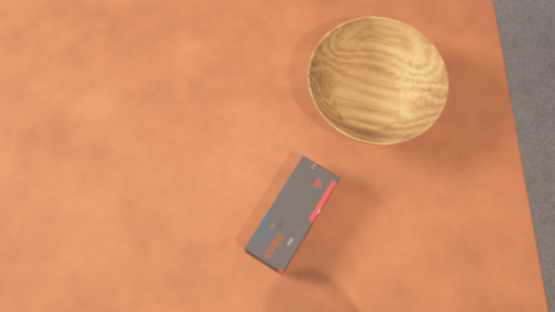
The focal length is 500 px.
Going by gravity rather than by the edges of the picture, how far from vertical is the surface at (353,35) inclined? approximately 28 deg
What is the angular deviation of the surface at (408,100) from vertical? approximately 41 deg
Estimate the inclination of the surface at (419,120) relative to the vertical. approximately 33 deg
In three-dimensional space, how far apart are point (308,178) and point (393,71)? approximately 15.9 centimetres
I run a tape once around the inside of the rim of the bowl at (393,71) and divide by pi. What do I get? approximately 13.4 centimetres
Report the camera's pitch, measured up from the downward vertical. approximately 18 deg
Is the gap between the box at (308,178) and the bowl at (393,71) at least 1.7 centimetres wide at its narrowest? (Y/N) Y
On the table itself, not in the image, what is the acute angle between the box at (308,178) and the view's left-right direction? approximately 58 deg
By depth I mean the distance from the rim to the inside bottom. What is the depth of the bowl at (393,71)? approximately 5.1 centimetres
